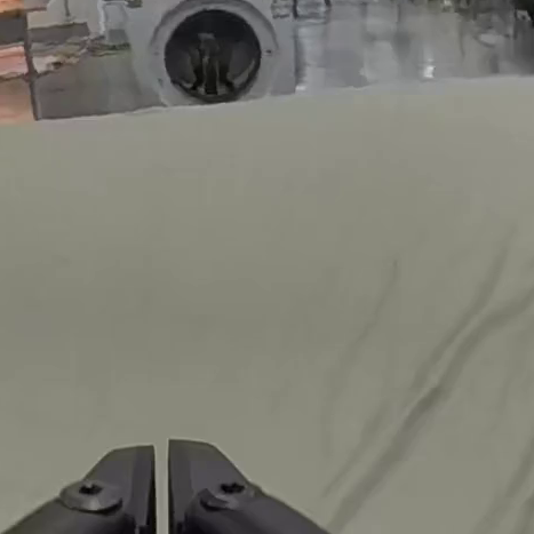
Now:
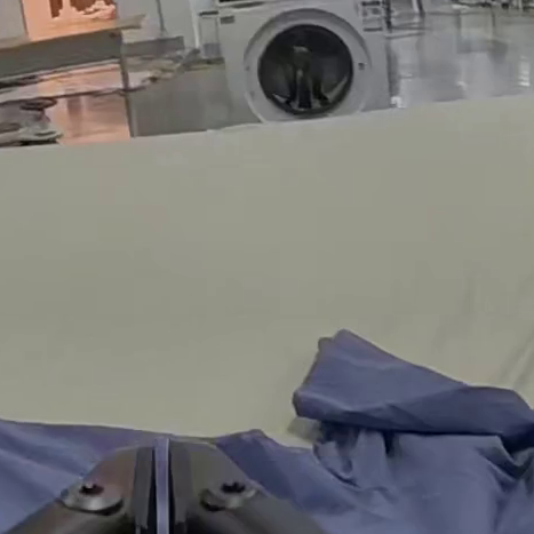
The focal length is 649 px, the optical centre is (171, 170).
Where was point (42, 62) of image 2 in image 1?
out of view
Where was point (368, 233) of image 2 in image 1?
[288, 220]
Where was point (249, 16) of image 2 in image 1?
[157, 1]
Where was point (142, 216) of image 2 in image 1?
[53, 204]
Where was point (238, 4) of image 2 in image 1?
out of view
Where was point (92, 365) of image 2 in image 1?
[9, 361]
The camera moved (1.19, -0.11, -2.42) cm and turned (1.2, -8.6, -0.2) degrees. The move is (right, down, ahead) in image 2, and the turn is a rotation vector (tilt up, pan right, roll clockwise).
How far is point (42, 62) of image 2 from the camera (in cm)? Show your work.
Same point in image 1: out of view, so can't triangulate
Depth: about 226.4 cm
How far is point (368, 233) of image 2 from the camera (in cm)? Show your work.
Same point in image 1: (288, 220)
Lens distortion: too large to triangulate
Depth: about 68.1 cm
